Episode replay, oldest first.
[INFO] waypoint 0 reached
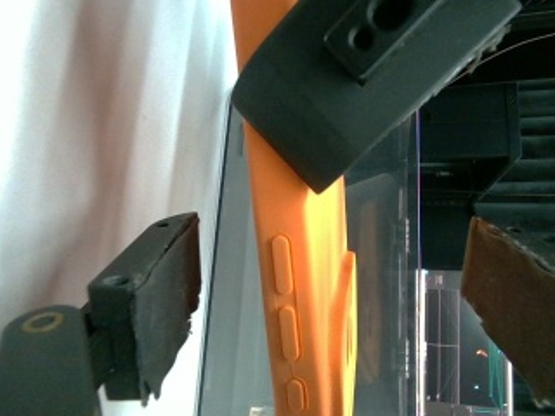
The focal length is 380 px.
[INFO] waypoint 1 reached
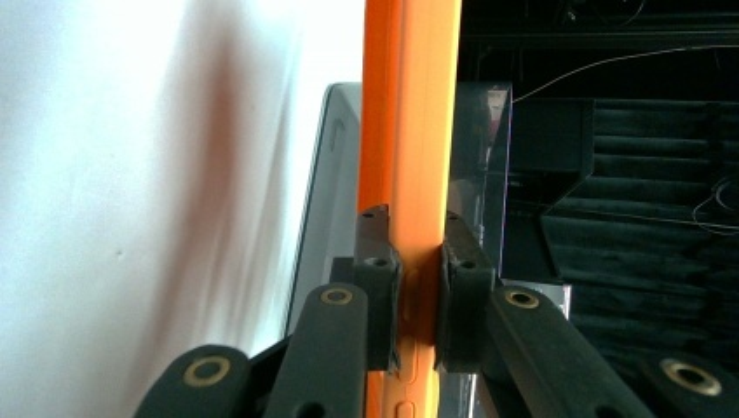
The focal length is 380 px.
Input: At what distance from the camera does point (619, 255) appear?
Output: 2159mm
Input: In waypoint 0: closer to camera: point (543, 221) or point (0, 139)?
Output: point (0, 139)
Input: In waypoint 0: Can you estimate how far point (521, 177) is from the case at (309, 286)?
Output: 2501mm
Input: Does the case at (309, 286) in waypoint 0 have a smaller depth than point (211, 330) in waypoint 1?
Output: yep
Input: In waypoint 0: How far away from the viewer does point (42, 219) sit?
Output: 101mm
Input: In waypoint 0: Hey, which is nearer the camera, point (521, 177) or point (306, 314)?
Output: point (306, 314)
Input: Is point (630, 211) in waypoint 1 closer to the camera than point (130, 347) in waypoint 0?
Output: nope
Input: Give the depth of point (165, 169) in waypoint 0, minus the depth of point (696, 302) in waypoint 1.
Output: -1937mm
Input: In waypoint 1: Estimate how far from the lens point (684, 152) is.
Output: 2156mm
